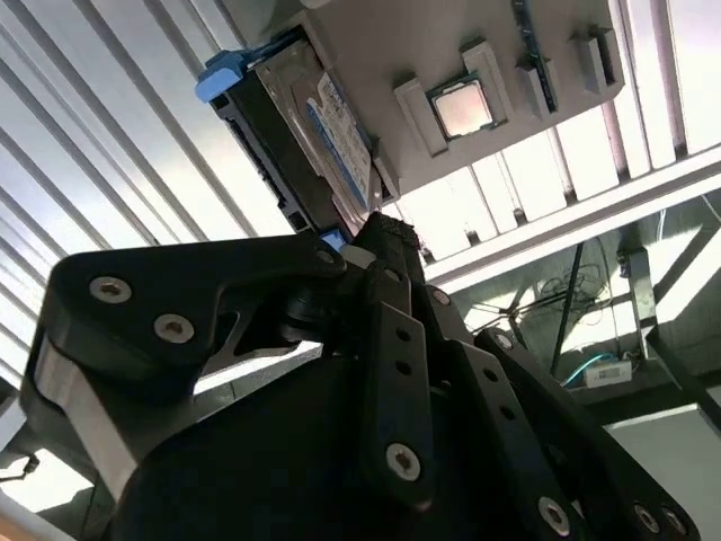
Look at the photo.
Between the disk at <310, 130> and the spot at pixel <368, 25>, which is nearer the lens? It looks like the disk at <310, 130> is nearer.
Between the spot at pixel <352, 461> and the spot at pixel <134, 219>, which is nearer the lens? It looks like the spot at pixel <352, 461> is nearer.
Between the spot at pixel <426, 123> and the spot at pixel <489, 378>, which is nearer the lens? It looks like the spot at pixel <489, 378> is nearer.
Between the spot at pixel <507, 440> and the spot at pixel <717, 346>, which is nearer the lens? It looks like the spot at pixel <507, 440> is nearer.
